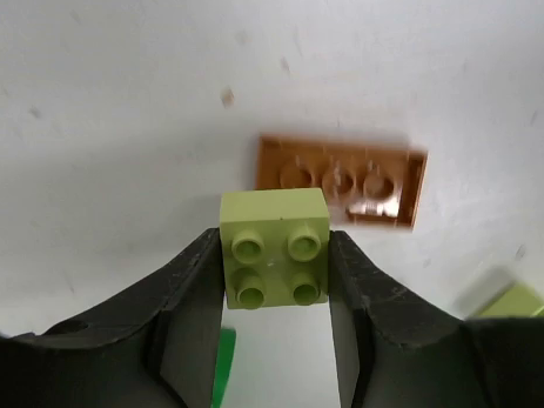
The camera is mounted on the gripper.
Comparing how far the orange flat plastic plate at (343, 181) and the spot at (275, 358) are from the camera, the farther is the spot at (275, 358).
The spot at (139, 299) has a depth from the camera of 9.1 centimetres.
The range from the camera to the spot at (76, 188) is 18.0 centimetres.
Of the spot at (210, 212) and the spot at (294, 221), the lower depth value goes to the spot at (294, 221).
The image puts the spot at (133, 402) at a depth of 6.5 centimetres.
